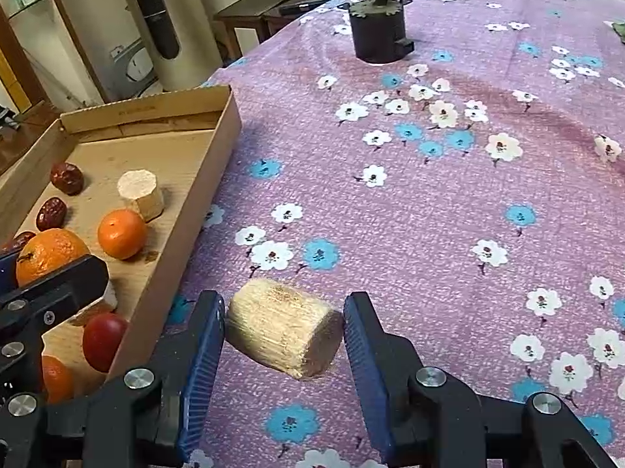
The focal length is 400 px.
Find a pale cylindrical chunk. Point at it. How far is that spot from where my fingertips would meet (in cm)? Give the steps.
Where the fingertips would meet: at (284, 309), depth: about 12.9 cm
Pale cylindrical chunk: at (283, 327), depth: about 11.1 cm
Ahead = object depth - fingertip depth = 11.1 - 12.9 = -1.8 cm
Right of the fingertips: about -0.1 cm
Down from the fingertips: about 0.0 cm
Straight-line distance = sqrt(ahead^2 + right^2 + down^2) = sqrt((-1.8)^2 + (-0.1)^2 + 0.0^2) = 1.8 cm
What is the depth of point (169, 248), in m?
0.217
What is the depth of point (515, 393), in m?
0.151
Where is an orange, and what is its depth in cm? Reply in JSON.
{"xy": [124, 231], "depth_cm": 24.1}
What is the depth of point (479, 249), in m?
0.213
